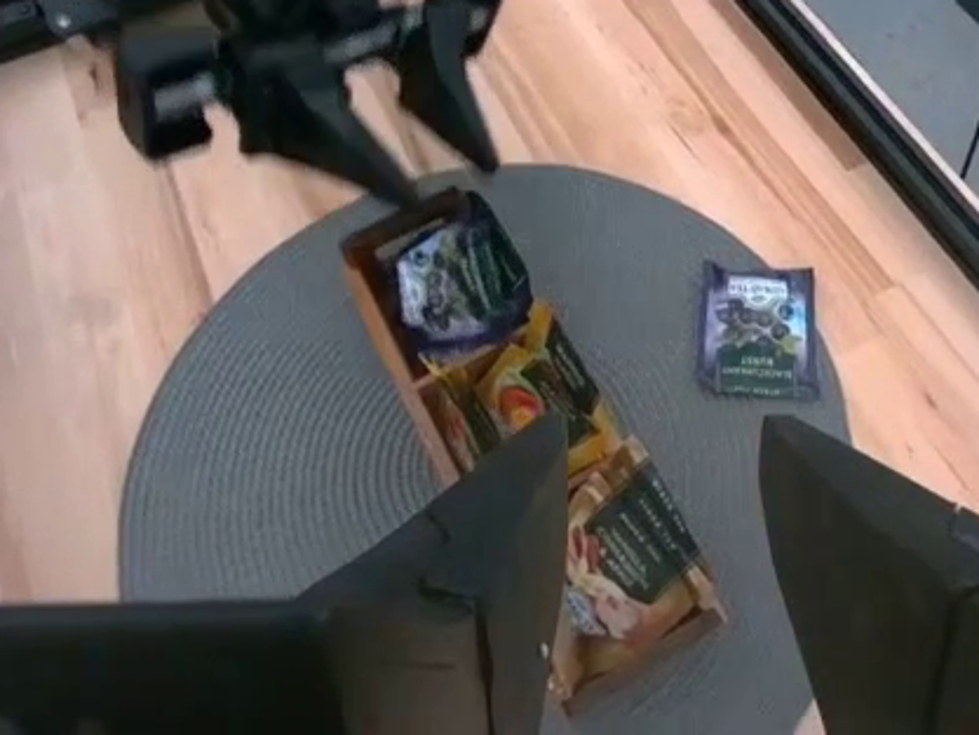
What's the range from the camera to the tray located at (639, 653)? A rough figure will do.
=> ~296 mm
Relative to the TCP, is the dark blue sachet located at (451, 275) off to the right? Answer yes or no.
=> No
Which vertical way does the arm shift, in its camera's picture, to aim straight at the tray located at (639, 653)?
=> Down
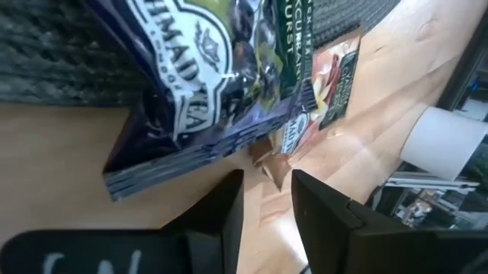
What's the range from the camera to the dark blue sachet located at (191, 84)? A rough figure will do.
=> ~45 mm
Relative to the TCP, is the dark blue sachet located at (191, 84) off to the right? Answer yes or no.
=> No
Which vertical way does the arm shift, in its camera's picture, to aim straight at the dark blue sachet located at (191, 84)?
=> Up
